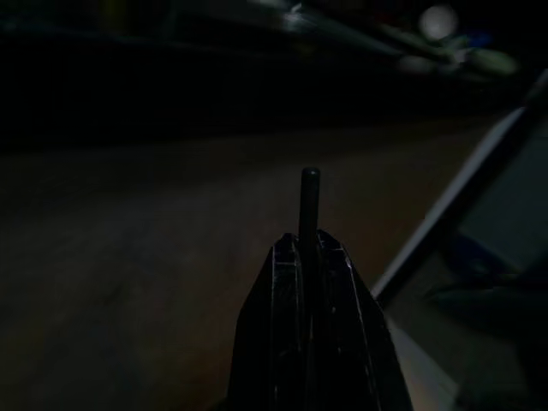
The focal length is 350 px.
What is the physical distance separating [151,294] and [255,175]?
0.480 ft

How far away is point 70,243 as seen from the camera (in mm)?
225

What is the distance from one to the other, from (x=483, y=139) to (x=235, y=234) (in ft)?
2.232

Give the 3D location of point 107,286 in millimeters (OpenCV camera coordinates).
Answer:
(-134, 69, 273)

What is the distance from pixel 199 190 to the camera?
0.269 meters

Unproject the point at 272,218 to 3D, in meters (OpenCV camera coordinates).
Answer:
(-0.005, 0.020, 0.369)

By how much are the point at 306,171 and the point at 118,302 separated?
0.861 feet

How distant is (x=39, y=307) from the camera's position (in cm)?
24.5

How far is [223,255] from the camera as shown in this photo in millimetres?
355

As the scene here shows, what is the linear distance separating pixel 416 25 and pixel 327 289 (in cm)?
105.3

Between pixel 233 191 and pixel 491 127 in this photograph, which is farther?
pixel 491 127

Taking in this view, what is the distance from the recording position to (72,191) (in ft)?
0.661

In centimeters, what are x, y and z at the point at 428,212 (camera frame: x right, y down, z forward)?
(36.1, 3.1, 82.6)

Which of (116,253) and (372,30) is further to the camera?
(372,30)

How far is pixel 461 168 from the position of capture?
793 millimetres

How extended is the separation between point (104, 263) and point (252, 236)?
15.0 cm

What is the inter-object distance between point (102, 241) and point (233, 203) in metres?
0.110

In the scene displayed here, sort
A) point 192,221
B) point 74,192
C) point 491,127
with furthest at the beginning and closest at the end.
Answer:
point 491,127 > point 192,221 > point 74,192

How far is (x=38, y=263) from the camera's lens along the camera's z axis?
22.0 cm

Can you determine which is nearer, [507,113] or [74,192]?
[74,192]

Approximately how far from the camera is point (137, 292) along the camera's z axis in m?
0.303

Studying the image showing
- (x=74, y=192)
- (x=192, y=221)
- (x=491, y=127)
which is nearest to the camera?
(x=74, y=192)

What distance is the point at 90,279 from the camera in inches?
10.10
